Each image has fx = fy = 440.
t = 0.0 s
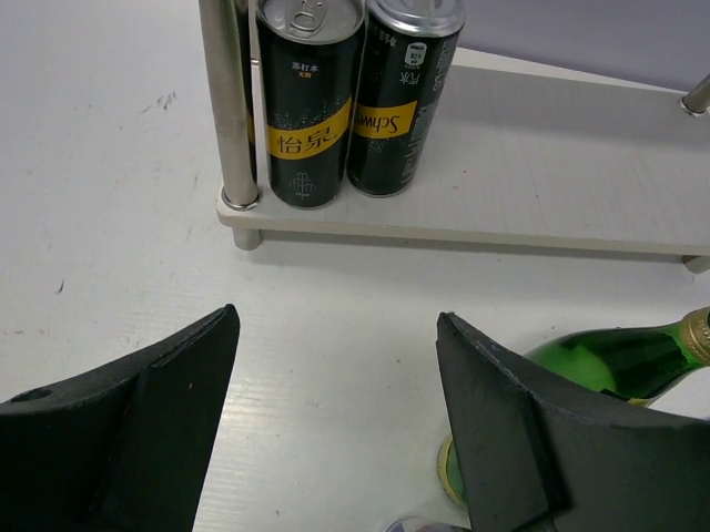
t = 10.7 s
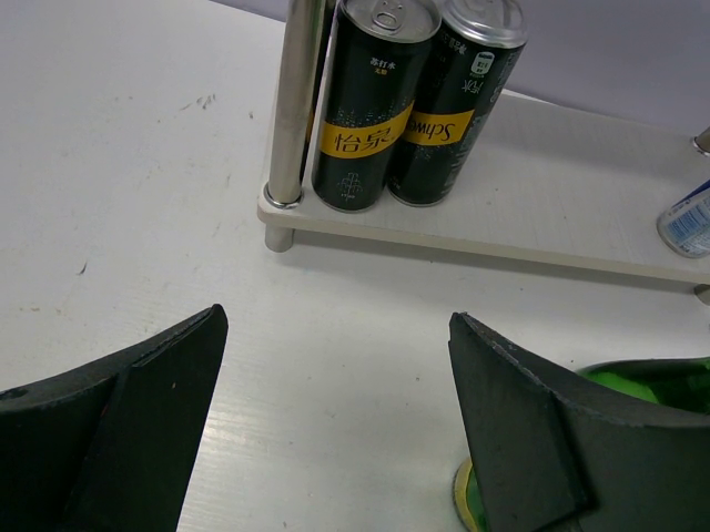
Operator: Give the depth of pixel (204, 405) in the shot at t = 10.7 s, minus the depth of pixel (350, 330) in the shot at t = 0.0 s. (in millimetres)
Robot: -236 mm
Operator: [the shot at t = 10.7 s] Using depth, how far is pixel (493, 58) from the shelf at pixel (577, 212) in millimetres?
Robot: 209 mm
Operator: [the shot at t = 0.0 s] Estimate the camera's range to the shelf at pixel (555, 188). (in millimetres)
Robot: 384 mm
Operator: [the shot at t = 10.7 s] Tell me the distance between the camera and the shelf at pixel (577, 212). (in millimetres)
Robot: 391 mm
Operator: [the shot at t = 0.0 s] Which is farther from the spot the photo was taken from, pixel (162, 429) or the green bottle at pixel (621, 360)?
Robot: the green bottle at pixel (621, 360)
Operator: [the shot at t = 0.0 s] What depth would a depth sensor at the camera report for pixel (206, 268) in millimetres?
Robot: 370 mm
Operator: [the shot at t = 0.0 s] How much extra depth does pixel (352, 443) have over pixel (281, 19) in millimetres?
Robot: 119 mm
